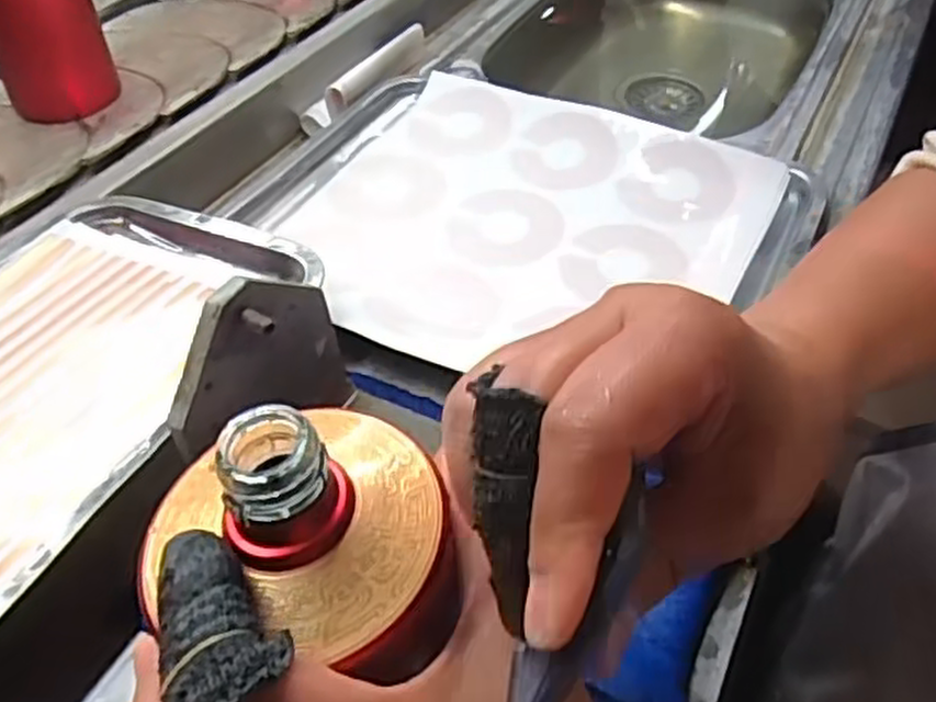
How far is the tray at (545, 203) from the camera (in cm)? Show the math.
Endpoints: (315, 188), (765, 288)
Actual size: about 32.4 cm
Size in pixels = sqrt((765 - 315)^2 + (288 - 188)^2) = 461 px
Focal length: about 820 px
Depth = focal length * actual size / size in pixels = 820 * 32.4 / 461 = 57.6 cm
